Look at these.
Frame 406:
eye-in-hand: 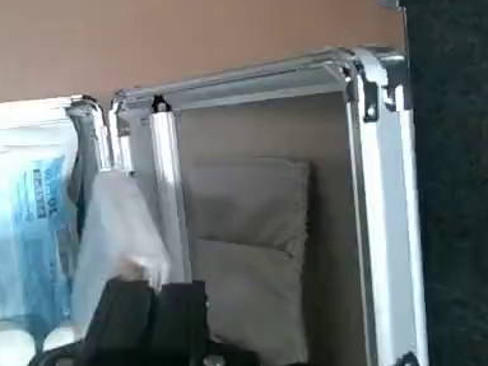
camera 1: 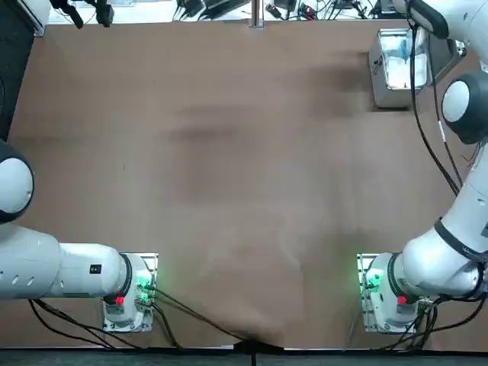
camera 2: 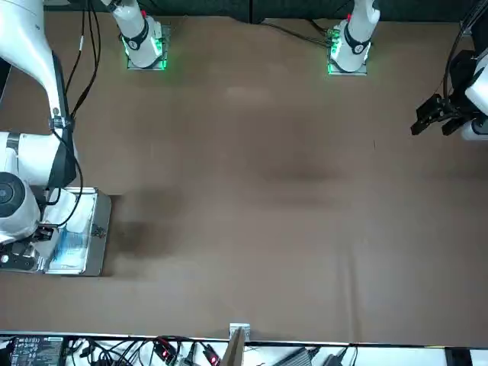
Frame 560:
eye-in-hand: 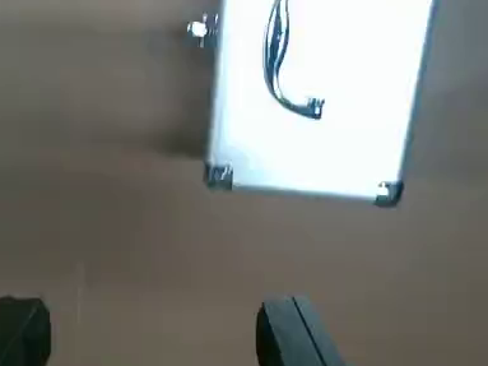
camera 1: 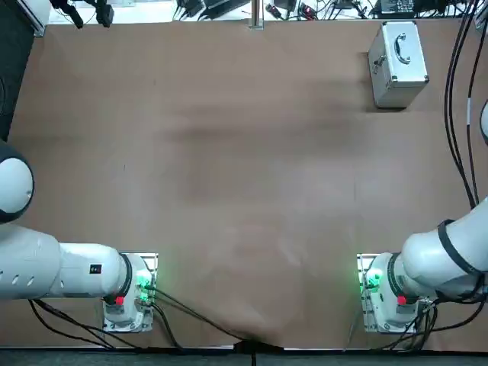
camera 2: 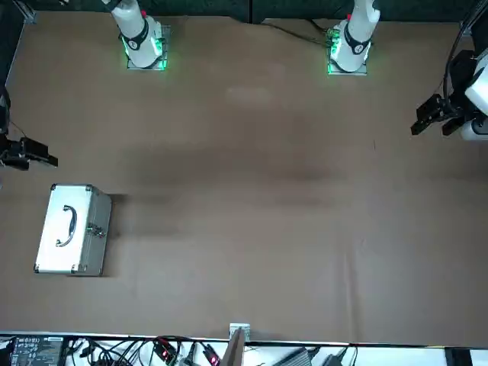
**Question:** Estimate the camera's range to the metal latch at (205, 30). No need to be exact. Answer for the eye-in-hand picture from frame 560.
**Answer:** I'd estimate 42 cm.

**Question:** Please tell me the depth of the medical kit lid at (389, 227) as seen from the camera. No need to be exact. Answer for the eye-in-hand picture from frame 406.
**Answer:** The camera is 17 cm from the medical kit lid at (389, 227).

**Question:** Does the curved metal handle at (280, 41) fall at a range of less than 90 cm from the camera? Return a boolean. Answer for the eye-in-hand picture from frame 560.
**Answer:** true

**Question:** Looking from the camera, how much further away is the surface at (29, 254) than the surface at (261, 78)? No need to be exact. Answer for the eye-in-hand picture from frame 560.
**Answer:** About 17 cm further away.

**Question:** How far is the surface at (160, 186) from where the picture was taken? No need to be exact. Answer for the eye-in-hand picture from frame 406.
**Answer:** Roughly 29 cm.

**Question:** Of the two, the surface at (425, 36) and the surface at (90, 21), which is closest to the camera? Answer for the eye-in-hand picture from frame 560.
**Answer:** The surface at (425, 36) is nearer.

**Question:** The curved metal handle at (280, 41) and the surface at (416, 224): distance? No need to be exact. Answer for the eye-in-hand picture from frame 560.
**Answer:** Close to 29 cm.

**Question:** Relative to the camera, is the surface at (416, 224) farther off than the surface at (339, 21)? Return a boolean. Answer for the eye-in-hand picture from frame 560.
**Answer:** true

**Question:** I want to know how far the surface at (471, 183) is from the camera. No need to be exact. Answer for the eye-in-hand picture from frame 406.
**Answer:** I'd say 67 cm.

